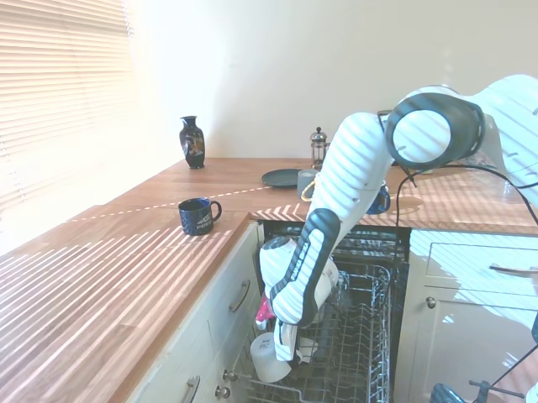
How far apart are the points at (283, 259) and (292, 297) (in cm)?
11.2
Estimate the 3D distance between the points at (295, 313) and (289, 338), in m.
0.132
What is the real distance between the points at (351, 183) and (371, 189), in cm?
4.0
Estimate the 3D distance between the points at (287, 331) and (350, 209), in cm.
32.7
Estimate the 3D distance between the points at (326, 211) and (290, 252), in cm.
18.1
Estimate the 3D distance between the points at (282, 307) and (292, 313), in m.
0.024
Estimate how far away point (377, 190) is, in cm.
61.1
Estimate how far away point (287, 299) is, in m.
0.648
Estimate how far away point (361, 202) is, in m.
0.600
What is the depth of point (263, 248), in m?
0.763
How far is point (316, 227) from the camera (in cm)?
60.4
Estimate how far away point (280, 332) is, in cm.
72.9
